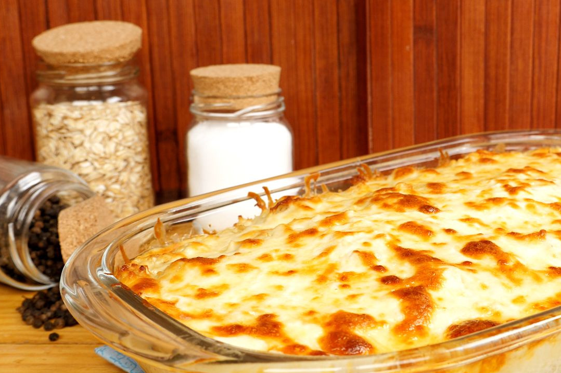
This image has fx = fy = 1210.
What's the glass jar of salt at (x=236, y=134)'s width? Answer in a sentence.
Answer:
For the glass jar of salt at (x=236, y=134), the width is 7.1 centimetres.
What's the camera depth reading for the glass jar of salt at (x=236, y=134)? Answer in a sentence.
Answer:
Along the camera's viewing axis, the glass jar of salt at (x=236, y=134) is 83.9 centimetres out.
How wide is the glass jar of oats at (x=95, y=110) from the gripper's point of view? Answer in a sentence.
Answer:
The glass jar of oats at (x=95, y=110) has a width of 8.2 centimetres.
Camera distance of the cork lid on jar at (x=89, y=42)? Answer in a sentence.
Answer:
The camera is separated from the cork lid on jar at (x=89, y=42) by 83.7 centimetres.
